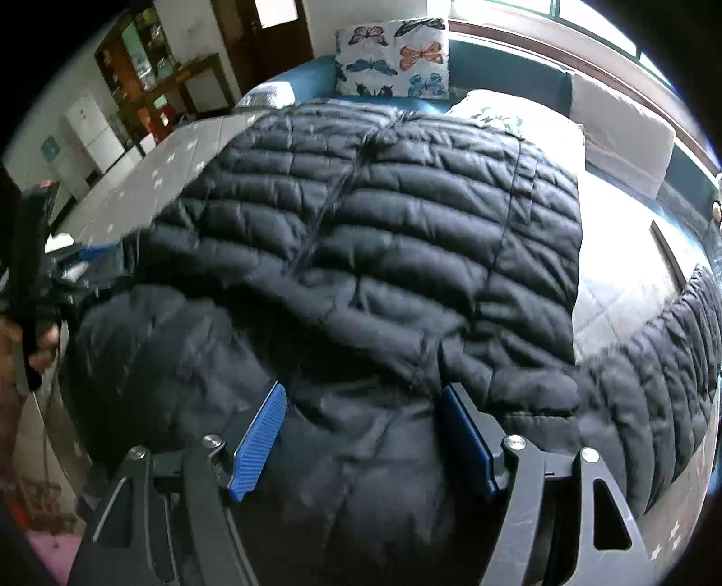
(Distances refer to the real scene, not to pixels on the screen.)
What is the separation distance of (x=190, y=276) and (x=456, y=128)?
0.316 metres

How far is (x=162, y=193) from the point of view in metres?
0.339

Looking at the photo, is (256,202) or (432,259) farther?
(256,202)

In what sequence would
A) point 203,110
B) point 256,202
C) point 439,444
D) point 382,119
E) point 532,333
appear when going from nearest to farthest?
point 439,444
point 532,333
point 256,202
point 382,119
point 203,110

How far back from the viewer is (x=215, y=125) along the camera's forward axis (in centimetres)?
43.8

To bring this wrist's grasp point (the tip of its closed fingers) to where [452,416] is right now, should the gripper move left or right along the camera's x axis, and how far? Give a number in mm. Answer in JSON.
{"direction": "right", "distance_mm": 35}

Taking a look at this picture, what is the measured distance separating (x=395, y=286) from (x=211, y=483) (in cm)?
15.0

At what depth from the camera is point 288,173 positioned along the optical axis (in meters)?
0.237

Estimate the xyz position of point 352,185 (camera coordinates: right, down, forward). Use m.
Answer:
(-0.009, -0.112, 0.227)

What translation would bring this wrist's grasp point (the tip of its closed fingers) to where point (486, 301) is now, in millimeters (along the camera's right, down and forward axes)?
(77, -43, 33)

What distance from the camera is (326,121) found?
0.285 meters

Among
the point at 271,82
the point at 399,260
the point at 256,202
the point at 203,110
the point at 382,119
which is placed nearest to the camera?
the point at 399,260

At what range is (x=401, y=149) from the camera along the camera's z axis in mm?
237

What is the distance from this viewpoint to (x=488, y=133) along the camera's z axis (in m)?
0.253

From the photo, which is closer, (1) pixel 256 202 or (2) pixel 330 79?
(1) pixel 256 202

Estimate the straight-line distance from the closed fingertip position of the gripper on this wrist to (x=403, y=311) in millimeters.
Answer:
57

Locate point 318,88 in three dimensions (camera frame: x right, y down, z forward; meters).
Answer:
(-0.220, -1.119, 1.039)

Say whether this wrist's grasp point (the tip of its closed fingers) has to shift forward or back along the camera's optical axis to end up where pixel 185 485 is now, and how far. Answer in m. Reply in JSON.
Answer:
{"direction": "back", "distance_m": 0.080}

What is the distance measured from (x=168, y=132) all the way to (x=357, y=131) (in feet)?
8.851

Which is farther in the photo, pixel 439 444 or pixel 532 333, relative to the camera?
pixel 532 333

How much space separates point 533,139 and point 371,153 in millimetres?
865

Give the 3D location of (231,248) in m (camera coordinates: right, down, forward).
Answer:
(-0.104, -0.050, 0.198)

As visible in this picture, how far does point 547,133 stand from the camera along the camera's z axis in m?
0.701

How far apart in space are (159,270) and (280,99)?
3.617ft

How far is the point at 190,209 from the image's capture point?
0.753ft

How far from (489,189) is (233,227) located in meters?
0.223

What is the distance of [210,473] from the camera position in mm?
56
